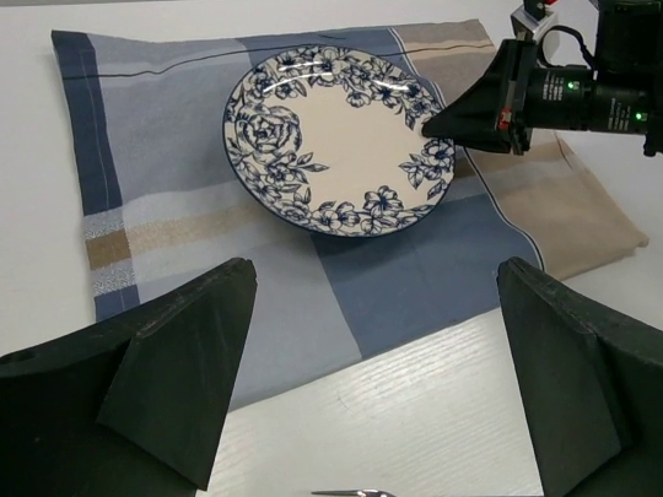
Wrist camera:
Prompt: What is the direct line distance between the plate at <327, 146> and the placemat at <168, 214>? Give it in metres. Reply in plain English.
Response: The real-world distance between the plate at <327, 146> and the placemat at <168, 214> is approximately 0.15 m.

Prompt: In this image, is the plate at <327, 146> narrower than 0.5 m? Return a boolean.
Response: True

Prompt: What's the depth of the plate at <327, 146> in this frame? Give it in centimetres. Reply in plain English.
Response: The distance between the lens and the plate at <327, 146> is 45 cm.

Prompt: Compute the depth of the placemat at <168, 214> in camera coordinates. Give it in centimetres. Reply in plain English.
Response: In this image, the depth of the placemat at <168, 214> is roughly 42 cm.

